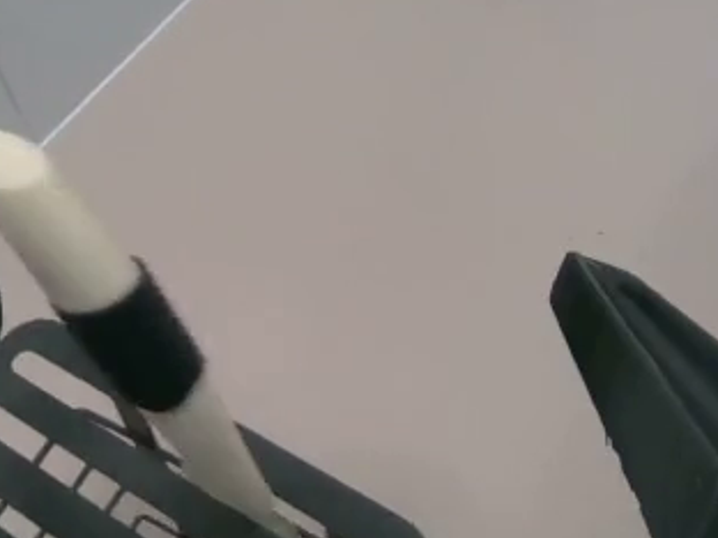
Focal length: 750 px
Tell me how far into the scene the surface at <37, 31> sits, measured from the camera. In cm, please. Digits only. Answer: 58.9
Tell me how far into the scene the surface at <551, 141> sits, measured from the camera. In cm, please. Digits only. Answer: 58.8
Tell me how far into the scene the surface at <463, 100> sits, measured from the camera. In cm, please. Digits only. Answer: 63.0
Tell me how far into the scene the surface at <148, 168> sits, measured from the camera. In cm, please. Digits only. Answer: 60.6
Tell me how far into the scene the surface at <199, 49> sits, measured from the camera. In cm, please. Digits only. Answer: 71.5
